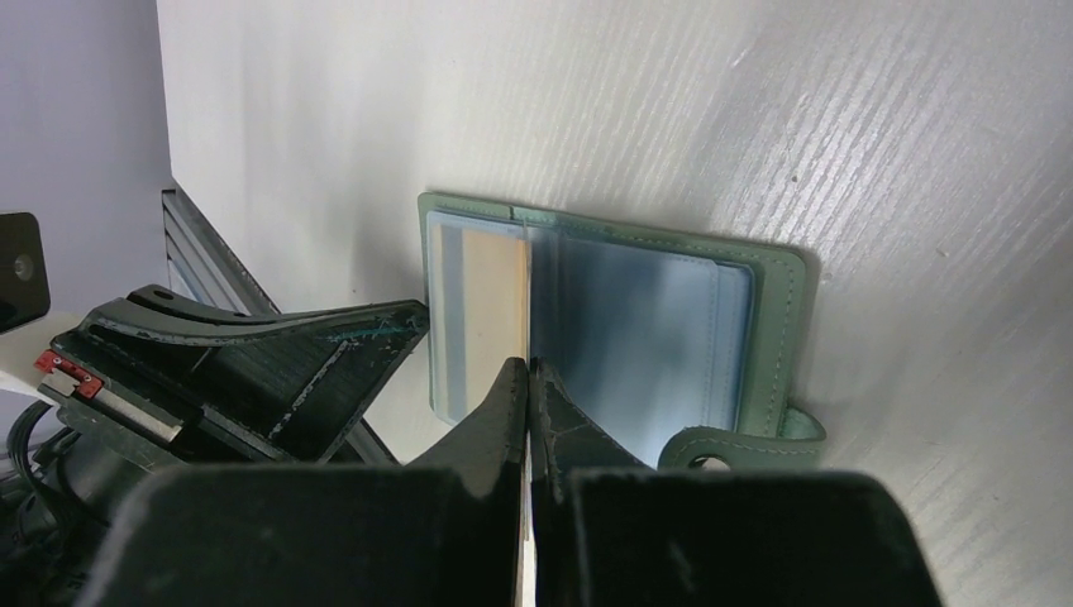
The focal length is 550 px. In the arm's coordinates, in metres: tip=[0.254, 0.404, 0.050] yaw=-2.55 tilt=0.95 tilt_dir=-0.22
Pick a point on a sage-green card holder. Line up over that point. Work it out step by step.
Sage-green card holder: at (657, 310)
Spot straight below the gripper: (609, 337)
Offset right in the picture ~ 0.016 m
Offset up in the picture ~ 0.012 m
Picture right, in the arm's axes = (cos(yaw), sin(yaw)) = (cos(-2.55), sin(-2.55)) = (-0.830, -0.558)
Picture up, in the arm's axes = (-sin(yaw), cos(yaw)) = (0.558, -0.830)
Move = offset right * picture right + offset up * picture up = 0.016 * (-0.830, -0.558) + 0.012 * (0.558, -0.830) = (-0.007, -0.019) m
Target = tip + move = (0.254, 0.404) + (-0.007, -0.019) = (0.247, 0.385) m
Distance to move = sqrt((-0.007)**2 + (-0.019)**2) = 0.02025 m
Lined up before moving (within 0.02 m)? 0.02025 >= 0.02, so no
